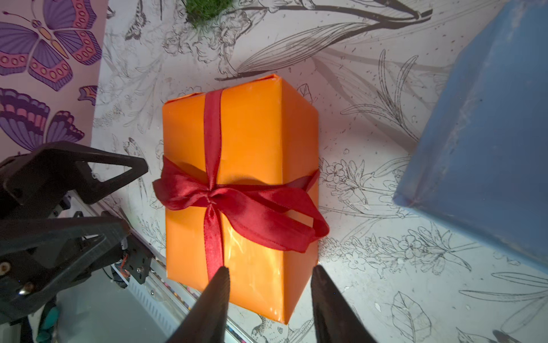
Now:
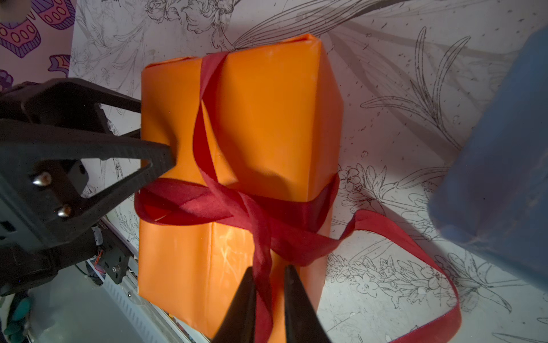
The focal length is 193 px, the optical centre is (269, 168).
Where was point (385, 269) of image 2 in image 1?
[370, 246]
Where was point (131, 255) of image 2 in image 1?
[153, 256]
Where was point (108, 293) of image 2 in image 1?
[132, 294]
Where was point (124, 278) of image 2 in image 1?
[147, 278]
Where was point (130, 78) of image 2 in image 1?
[150, 102]
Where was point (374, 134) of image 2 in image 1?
[353, 135]
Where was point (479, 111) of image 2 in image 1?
[430, 111]
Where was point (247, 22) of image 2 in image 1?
[247, 52]
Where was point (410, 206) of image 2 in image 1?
[385, 191]
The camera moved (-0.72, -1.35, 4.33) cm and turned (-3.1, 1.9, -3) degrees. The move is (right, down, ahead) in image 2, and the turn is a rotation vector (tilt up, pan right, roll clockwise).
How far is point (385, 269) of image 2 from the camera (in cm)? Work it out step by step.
Same point in image 1: (370, 246)
Lens distortion: small, but non-square pixels can throw off triangulation
Depth ≈ 18.0 cm
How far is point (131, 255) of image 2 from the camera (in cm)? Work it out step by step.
Same point in image 1: (153, 256)
Lens distortion: small, but non-square pixels can throw off triangulation
Depth ≈ 35.7 cm
